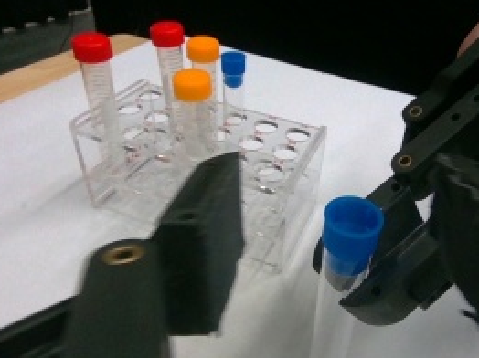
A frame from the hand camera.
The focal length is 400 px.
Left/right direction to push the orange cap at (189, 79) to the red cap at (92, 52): left.
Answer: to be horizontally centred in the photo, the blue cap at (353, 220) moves left.
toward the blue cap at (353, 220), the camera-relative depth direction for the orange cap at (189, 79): closer
